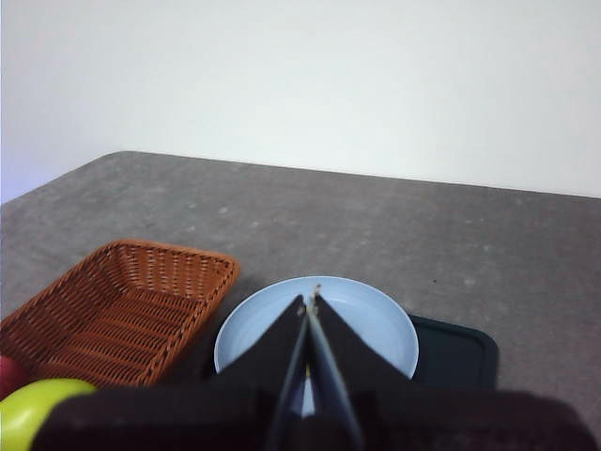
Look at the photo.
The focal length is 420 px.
Question: Based on this photo, what's the distance between the plate at (367, 323) and point (76, 368)?
Answer: 0.305 meters

Question: Depth-wise, how much farther is point (139, 288) than point (397, 364)?
Answer: 0.138 meters

Question: distance camera point (378, 246)
Answer: 0.606 meters

